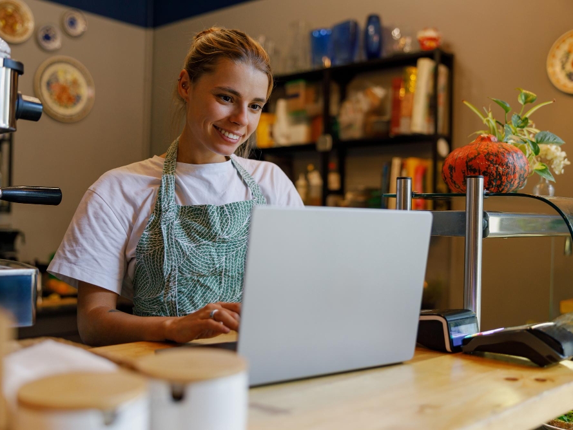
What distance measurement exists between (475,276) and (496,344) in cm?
23

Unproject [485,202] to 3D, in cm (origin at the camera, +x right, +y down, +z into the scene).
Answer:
(50, -3, 154)

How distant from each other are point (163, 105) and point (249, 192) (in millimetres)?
3564

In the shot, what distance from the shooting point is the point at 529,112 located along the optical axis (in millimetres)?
1603

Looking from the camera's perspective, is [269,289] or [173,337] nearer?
[269,289]

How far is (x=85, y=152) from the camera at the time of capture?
4723 mm

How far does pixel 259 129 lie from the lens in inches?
154

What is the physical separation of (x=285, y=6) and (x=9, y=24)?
197 centimetres

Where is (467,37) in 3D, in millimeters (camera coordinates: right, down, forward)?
(975, -958, 3261)

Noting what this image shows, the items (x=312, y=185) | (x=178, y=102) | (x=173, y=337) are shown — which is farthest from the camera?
(x=312, y=185)

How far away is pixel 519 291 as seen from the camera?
2.99m

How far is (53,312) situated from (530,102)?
9.82 feet

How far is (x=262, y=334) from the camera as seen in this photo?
760 millimetres

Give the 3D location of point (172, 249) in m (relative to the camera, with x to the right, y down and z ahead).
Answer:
(-0.28, 0.09, 1.48)

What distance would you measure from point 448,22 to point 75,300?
9.07 feet

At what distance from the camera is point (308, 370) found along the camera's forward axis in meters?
0.82

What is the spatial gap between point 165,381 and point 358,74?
3362mm

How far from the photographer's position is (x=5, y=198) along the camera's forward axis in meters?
1.06

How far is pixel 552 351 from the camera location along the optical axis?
96cm

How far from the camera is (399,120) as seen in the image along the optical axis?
326 centimetres

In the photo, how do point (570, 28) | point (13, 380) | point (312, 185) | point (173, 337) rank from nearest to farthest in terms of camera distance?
point (13, 380)
point (173, 337)
point (570, 28)
point (312, 185)

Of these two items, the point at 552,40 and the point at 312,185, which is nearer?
the point at 552,40

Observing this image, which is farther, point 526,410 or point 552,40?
point 552,40
